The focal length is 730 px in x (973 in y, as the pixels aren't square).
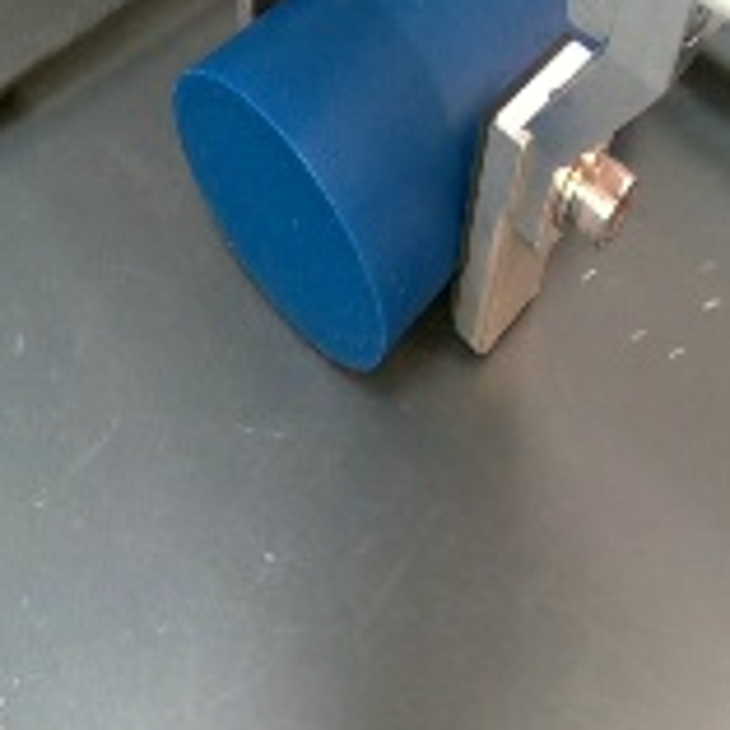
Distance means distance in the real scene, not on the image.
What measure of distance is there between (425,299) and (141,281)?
0.06m

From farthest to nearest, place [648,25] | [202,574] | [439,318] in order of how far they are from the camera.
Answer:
[439,318], [202,574], [648,25]

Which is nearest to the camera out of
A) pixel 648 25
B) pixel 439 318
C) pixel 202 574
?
pixel 648 25

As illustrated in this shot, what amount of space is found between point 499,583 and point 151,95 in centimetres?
11.4

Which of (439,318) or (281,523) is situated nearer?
(281,523)

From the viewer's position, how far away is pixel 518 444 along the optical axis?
13.1cm

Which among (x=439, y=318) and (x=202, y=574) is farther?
(x=439, y=318)

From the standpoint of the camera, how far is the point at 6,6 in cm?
15.4

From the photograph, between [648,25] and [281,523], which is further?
[281,523]

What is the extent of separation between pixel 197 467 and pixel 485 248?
0.186 feet

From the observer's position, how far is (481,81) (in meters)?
0.13

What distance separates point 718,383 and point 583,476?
0.03m

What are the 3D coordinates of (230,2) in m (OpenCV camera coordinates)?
(-0.035, -0.070, 0.185)

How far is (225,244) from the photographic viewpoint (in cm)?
14.8

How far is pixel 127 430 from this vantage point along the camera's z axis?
128 mm

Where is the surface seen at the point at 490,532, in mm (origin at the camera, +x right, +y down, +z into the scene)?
(21, 21, 123)

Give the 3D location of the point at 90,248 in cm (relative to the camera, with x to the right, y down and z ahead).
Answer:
(-5.6, -1.8, 14.6)

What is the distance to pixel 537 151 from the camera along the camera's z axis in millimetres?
112

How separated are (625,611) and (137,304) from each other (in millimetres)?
97

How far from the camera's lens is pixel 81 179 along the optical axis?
0.15 metres

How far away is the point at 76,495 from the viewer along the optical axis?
0.12m

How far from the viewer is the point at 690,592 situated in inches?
4.74

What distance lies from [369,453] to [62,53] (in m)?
0.10
